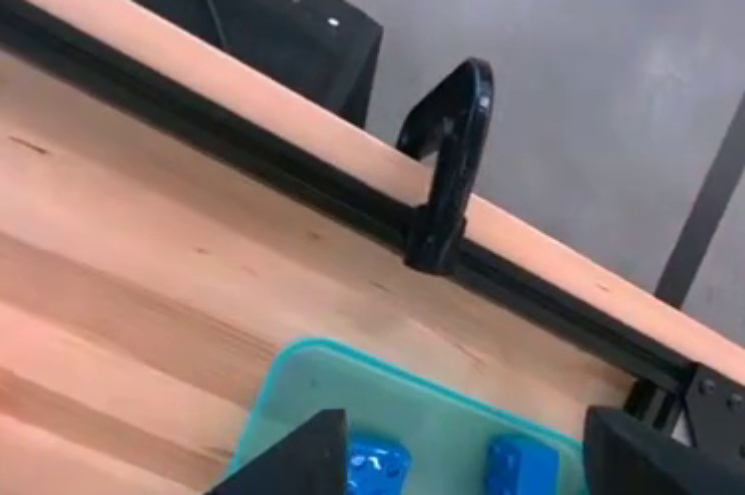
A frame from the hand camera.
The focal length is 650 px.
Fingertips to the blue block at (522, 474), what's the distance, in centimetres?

21.3

